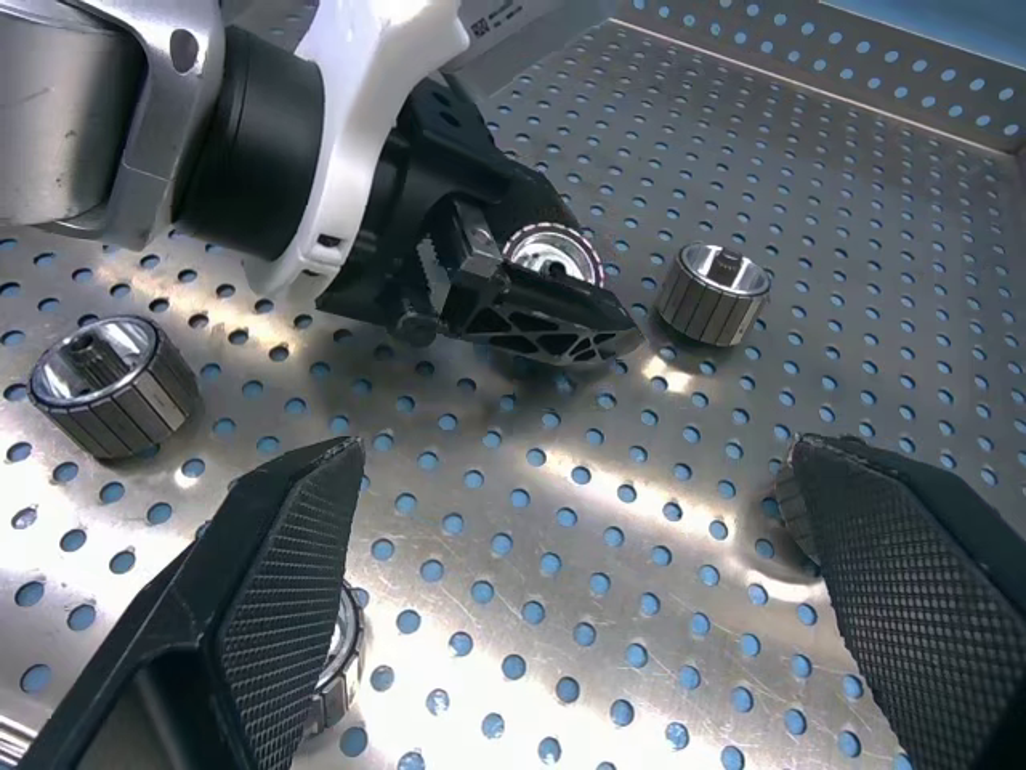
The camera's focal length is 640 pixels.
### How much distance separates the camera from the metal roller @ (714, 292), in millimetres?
The metal roller @ (714, 292) sits about 226 mm away.

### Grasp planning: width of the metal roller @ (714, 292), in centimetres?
Probably around 3.7 cm.

